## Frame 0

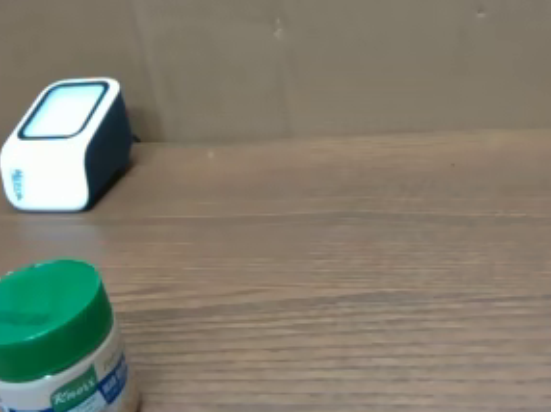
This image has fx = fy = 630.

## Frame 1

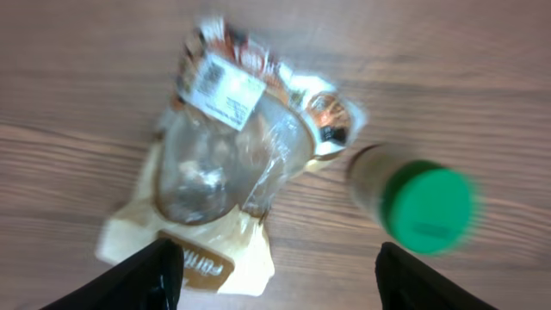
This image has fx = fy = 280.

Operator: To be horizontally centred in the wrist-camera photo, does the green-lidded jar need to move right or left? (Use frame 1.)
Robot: left
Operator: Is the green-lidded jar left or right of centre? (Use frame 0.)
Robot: left
